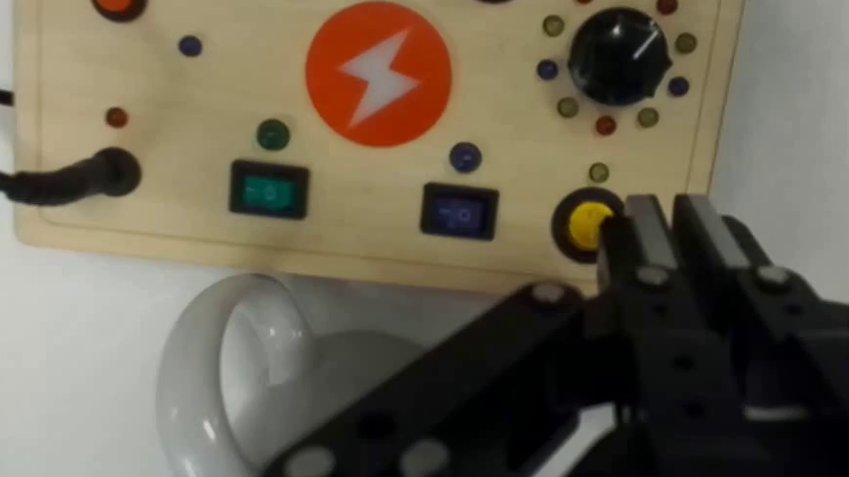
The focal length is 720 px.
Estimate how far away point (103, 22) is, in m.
0.192
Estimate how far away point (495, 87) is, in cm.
19.9
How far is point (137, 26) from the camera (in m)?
0.193
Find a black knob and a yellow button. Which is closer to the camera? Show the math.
Black knob: pixel (617, 62), depth ≈ 18.4 cm
Yellow button: pixel (578, 226), depth ≈ 20.5 cm
Depths: 18.4 < 20.5
Closer to the camera: black knob
